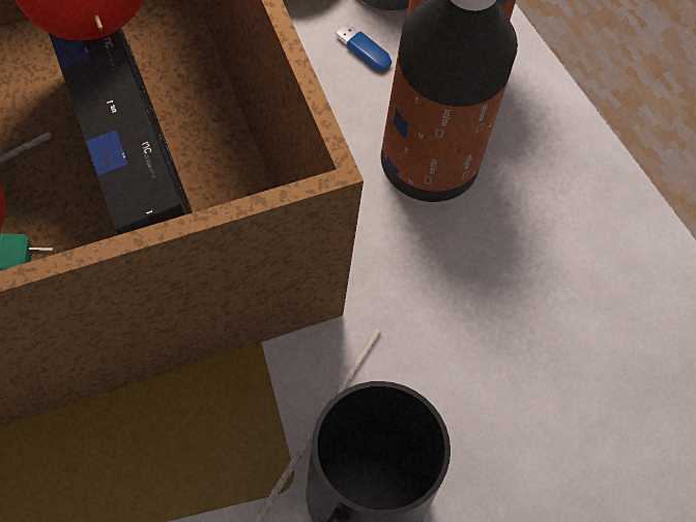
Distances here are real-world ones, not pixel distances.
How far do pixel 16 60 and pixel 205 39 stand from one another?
0.436 feet

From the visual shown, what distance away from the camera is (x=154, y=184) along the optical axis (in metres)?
0.670

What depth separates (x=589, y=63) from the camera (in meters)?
1.659

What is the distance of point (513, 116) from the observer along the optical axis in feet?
2.700

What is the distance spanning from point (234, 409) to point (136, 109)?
0.626 ft

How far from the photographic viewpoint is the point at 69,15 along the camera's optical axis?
0.661 m

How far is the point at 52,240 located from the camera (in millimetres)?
752

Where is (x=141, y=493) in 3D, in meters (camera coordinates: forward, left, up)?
(0.684, 0.122, -0.137)

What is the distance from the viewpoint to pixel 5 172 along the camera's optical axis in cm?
77.3

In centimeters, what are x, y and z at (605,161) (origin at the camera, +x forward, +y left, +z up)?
(81.1, -18.0, 7.0)

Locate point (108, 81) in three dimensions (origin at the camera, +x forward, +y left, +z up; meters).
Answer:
(0.701, 0.145, 0.108)

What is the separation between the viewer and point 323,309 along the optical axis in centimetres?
72.4

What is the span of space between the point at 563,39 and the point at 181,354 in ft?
3.676

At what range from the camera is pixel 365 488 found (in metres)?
0.692

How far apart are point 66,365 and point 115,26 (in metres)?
0.200

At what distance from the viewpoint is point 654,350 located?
0.749 m

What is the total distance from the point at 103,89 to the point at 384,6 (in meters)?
0.244
